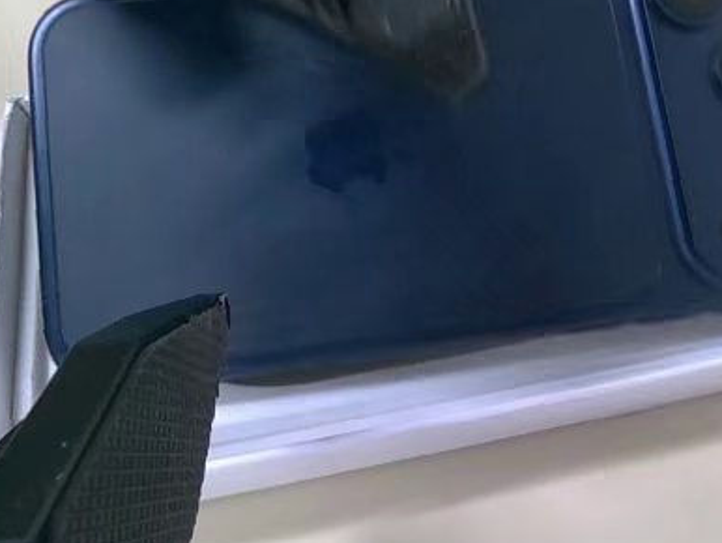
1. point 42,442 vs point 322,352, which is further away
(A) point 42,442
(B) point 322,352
B
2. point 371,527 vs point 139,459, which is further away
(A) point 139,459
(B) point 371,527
B
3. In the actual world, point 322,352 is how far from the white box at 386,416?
19 millimeters
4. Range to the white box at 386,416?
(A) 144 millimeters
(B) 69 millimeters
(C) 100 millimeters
A
